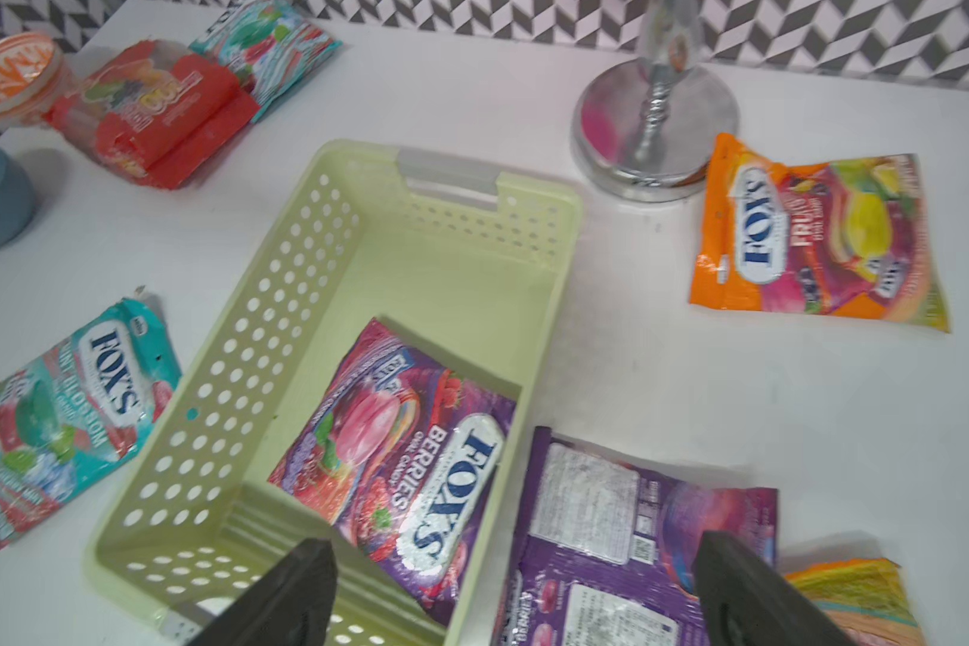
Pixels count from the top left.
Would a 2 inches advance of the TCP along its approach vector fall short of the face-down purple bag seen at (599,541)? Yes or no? yes
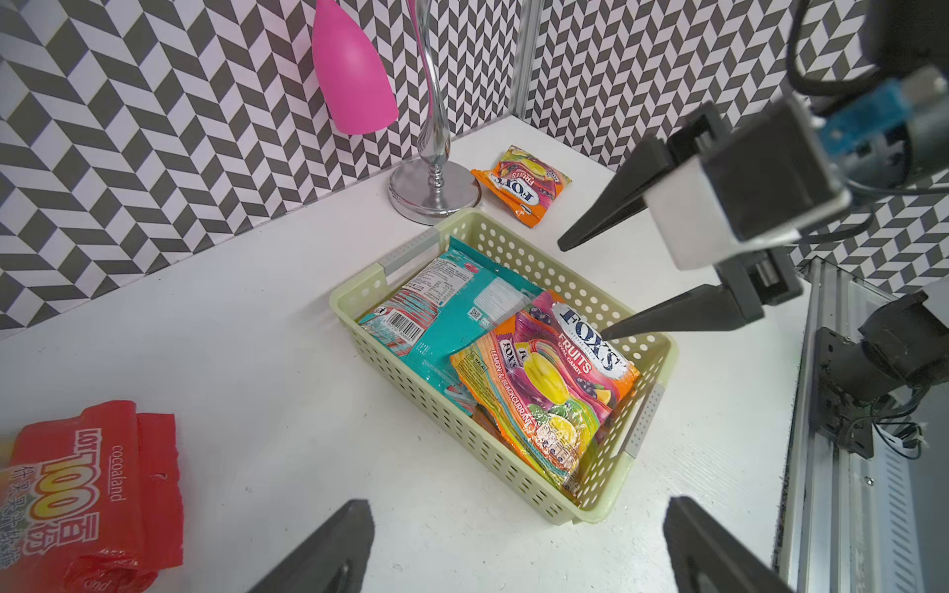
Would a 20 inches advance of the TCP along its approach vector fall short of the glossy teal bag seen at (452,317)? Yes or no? no
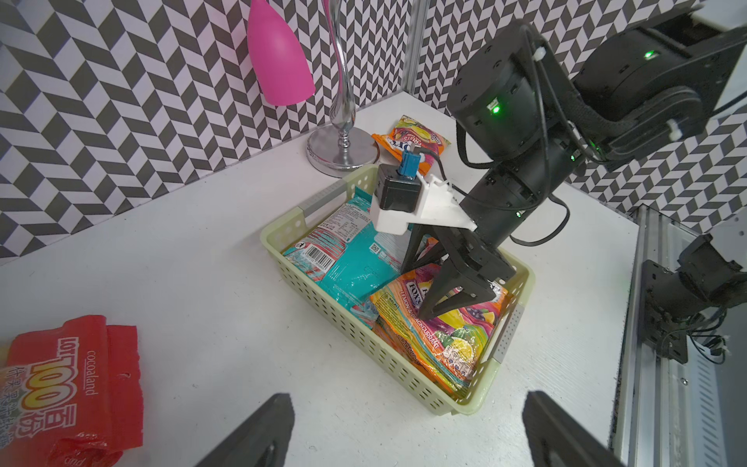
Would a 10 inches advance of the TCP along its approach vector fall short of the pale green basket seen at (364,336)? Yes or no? no
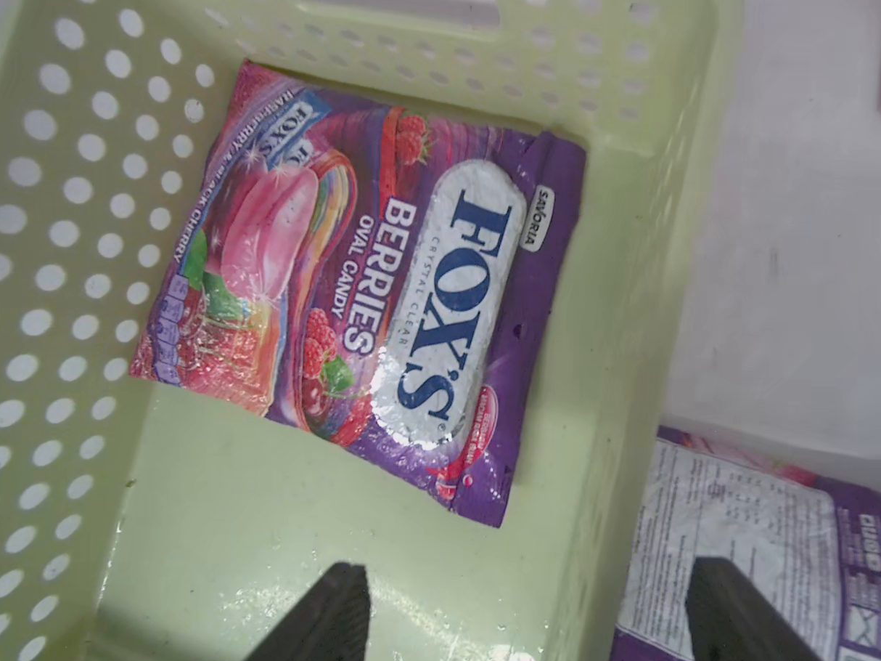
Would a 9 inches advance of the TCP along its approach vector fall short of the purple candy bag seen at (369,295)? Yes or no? no
